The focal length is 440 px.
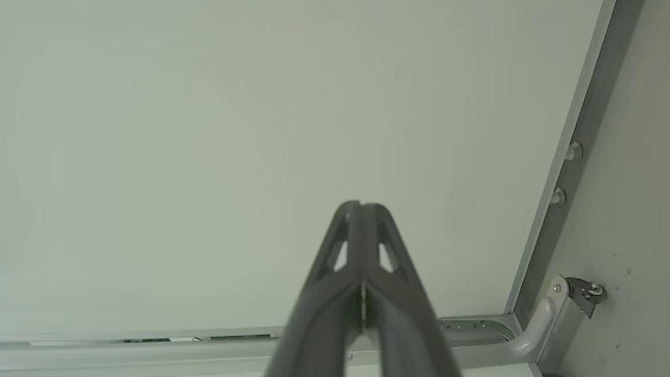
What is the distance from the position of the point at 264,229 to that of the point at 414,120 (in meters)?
0.327

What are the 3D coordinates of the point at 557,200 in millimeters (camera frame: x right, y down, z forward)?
(438, 25, 850)

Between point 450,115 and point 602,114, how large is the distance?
278mm

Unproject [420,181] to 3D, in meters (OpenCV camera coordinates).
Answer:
(0.151, -0.012, 0.764)

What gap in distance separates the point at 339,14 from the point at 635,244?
1.869 ft

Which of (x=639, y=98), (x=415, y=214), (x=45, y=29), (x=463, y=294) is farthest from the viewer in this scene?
(x=463, y=294)

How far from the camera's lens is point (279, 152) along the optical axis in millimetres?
714

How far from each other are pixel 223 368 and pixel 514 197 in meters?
0.624

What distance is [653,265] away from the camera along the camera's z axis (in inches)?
24.70

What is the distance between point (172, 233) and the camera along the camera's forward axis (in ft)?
2.551

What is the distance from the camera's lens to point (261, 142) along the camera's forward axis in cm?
70.1

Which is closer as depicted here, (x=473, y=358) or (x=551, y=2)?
(x=551, y=2)

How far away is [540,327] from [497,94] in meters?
0.433

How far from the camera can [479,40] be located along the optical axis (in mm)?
634

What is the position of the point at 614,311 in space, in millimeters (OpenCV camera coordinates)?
(467, 206, 717)

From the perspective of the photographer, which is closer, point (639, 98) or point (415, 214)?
point (639, 98)

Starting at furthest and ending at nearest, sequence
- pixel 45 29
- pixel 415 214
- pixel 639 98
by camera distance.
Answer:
1. pixel 415 214
2. pixel 639 98
3. pixel 45 29

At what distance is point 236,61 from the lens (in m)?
0.629

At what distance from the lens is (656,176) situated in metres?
0.619

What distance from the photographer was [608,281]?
2.392ft

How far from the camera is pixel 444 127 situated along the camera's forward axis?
2.323 ft

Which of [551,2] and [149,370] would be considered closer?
[551,2]

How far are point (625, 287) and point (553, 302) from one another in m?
0.119
